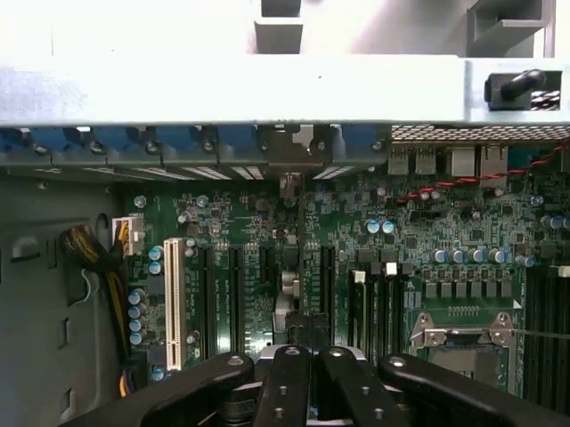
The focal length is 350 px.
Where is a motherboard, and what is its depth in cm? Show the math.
Location: (390, 271)
Opposite edges: (129, 280), (526, 282)
Span in the image = √((526 - 129)² + (282 - 280)²) = 397 px
Real span ≈ 27.4 cm
Distance from the camera = focal length × real span / span in the image = 350 × 27.4 / 397 = 24.2 cm
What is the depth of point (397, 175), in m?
0.23
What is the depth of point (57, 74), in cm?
8.3
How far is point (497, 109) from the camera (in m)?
0.09
